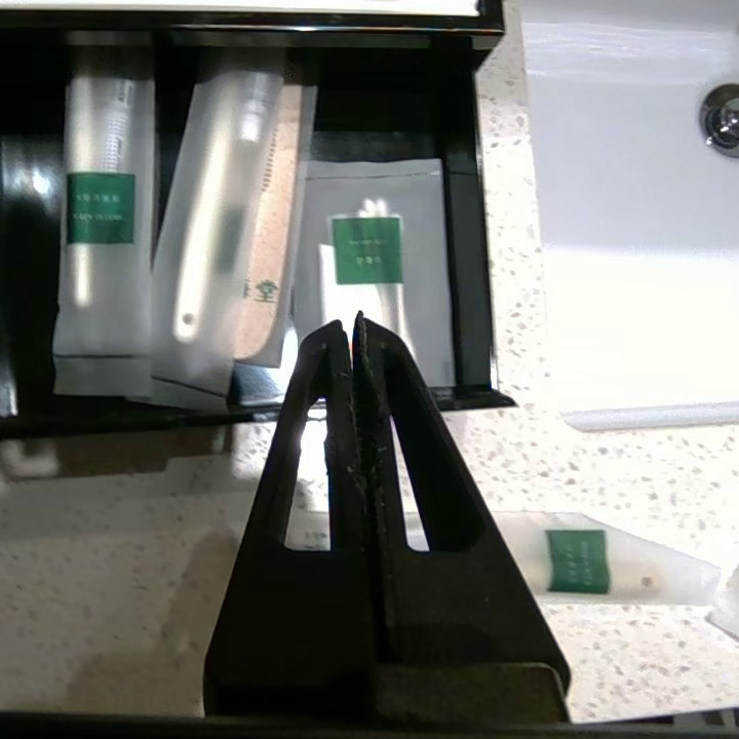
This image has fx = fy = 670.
> Wider than 2in? I mean the green label at pixel [364, 237].
A) No
B) Yes
A) No
> Give me the depth of the green label at pixel [364, 237].
A) 11in
B) 4in
C) 7in
A) 11in
